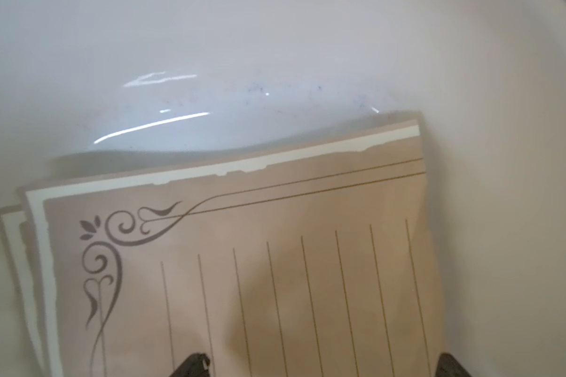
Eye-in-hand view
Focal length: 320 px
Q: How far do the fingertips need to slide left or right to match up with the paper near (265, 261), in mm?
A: To line the gripper up with the paper near (265, 261), it needs to move 19 mm to the left.
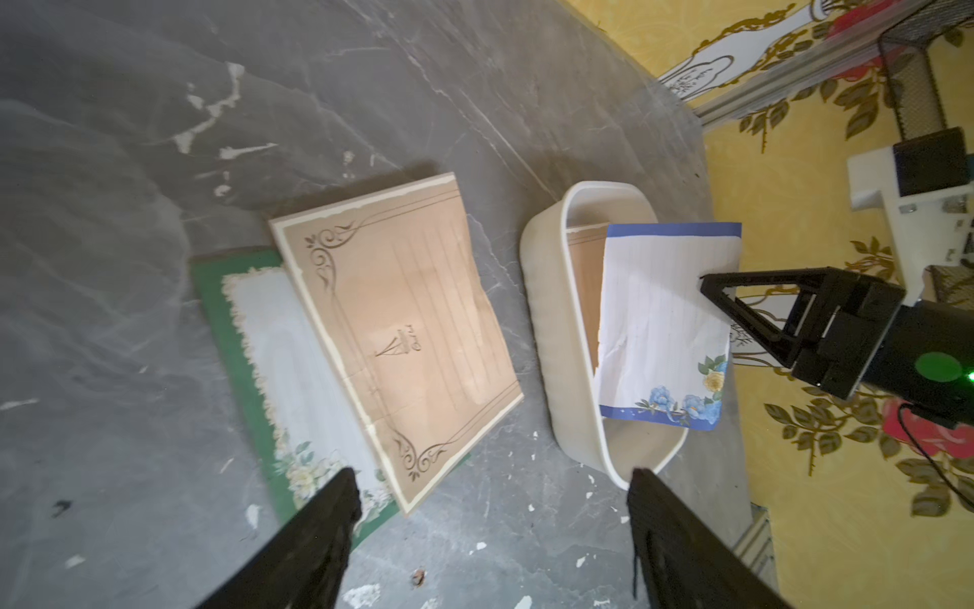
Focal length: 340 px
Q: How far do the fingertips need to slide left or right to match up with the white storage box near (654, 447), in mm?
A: To line the gripper up with the white storage box near (654, 447), it needs to move 158 mm to the right.
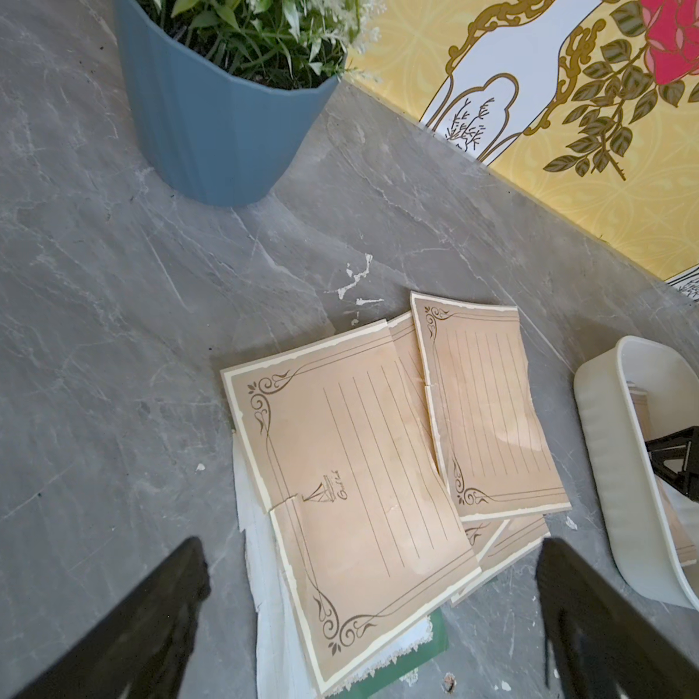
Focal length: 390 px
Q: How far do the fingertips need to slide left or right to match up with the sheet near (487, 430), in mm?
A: To line the gripper up with the sheet near (487, 430), it needs to move 104 mm to the right.
